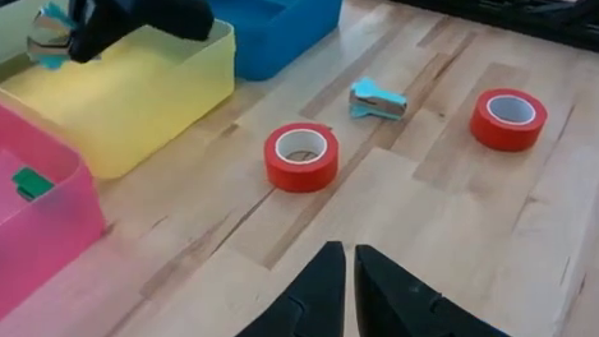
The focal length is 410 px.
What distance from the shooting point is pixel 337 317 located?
6.6 centimetres

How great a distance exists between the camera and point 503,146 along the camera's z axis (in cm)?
36.0

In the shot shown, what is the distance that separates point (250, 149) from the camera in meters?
0.381

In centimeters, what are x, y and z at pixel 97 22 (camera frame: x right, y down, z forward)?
(-15.7, -11.4, 33.1)

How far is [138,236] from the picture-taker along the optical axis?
316 mm

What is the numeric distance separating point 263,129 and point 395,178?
0.135 meters

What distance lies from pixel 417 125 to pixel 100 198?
289 mm

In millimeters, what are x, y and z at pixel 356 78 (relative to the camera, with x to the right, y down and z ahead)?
(63, -98, 455)

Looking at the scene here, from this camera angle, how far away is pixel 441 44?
50.1 centimetres

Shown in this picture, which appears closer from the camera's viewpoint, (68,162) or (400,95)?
(68,162)

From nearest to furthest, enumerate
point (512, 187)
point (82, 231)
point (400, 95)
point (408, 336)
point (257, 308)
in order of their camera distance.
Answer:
point (408, 336)
point (257, 308)
point (82, 231)
point (512, 187)
point (400, 95)

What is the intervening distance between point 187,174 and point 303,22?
0.726ft

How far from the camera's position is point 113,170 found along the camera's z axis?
1.154ft

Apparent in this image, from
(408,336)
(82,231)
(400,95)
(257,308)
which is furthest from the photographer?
(400,95)

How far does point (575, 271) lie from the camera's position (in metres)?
0.277

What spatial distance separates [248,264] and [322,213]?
0.071m

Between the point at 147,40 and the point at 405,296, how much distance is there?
1.661 ft

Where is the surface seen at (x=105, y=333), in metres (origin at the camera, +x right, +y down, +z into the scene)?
(-0.125, 0.107, 0.263)

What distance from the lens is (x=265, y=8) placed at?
0.584m

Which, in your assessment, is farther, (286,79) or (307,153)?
(286,79)

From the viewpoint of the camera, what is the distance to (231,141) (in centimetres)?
39.1

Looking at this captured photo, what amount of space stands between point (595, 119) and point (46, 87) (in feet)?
1.875

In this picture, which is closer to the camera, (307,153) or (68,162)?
(68,162)
